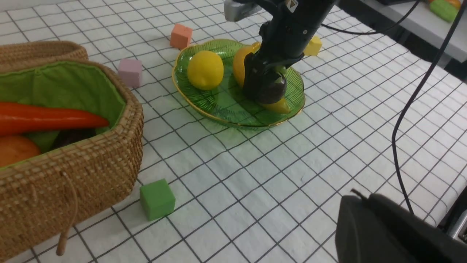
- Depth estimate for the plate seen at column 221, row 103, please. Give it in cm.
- It's about 60.6cm away.
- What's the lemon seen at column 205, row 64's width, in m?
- Something like 0.065m.
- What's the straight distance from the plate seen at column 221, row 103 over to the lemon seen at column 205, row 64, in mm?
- They're about 76mm apart.
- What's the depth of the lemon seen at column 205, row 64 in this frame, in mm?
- Estimated at 588mm.
